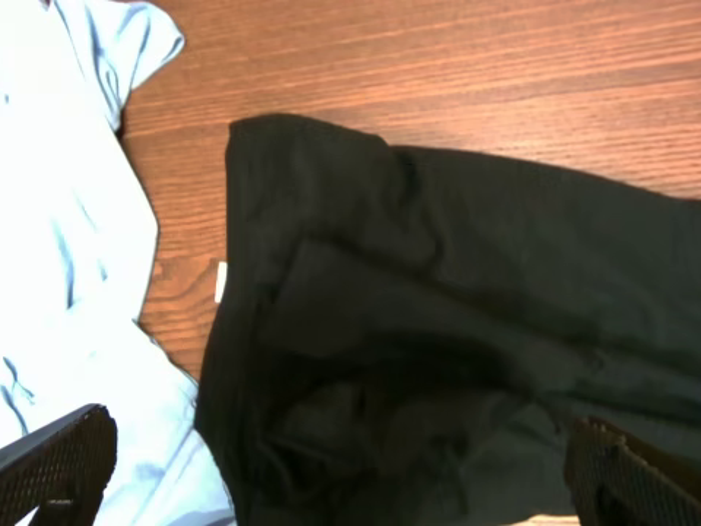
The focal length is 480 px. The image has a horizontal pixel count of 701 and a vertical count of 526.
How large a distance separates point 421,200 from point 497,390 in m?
0.125

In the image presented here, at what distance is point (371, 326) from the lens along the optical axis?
0.972ft

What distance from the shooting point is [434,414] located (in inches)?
11.35

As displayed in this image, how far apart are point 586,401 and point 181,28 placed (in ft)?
1.171

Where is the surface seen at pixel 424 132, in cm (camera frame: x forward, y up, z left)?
(30.3, 8.3, -4.7)

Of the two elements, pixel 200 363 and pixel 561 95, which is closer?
pixel 561 95

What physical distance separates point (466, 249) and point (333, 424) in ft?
0.449

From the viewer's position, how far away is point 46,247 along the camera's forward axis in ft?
1.015

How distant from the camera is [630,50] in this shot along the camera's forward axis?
0.289m

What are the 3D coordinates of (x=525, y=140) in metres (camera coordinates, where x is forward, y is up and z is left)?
(0.295, 0.076, -0.108)

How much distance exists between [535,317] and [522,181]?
84mm

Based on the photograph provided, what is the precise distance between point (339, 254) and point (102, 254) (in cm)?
15.8

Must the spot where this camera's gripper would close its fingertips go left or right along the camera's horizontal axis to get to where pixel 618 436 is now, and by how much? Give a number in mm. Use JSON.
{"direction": "right", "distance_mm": 48}

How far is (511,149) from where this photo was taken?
0.296 m

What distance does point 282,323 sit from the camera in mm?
303

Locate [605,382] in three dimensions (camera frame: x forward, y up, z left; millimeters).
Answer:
(283, -71, -152)

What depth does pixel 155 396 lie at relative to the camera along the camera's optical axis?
12.39 inches

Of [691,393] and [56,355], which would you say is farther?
[56,355]

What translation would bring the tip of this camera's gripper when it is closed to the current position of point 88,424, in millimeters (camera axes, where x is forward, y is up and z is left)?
(-9, 4, 46)

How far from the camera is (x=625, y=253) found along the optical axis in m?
0.284

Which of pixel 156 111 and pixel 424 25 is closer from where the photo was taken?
pixel 424 25

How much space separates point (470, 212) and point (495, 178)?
1.02 inches

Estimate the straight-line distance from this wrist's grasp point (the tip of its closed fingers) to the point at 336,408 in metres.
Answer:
0.209

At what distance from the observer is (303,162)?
1.010 feet

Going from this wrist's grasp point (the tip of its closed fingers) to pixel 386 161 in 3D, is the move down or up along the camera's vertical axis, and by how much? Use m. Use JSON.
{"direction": "up", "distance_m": 0.098}
